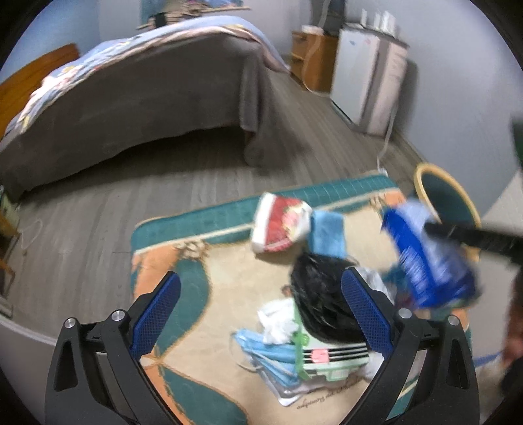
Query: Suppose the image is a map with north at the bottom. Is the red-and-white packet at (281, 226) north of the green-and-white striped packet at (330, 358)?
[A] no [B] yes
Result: A
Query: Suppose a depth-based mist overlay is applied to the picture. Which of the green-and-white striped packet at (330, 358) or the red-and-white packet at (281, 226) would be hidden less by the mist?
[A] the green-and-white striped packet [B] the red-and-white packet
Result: A
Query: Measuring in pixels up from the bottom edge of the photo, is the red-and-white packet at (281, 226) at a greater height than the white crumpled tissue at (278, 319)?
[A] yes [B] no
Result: A
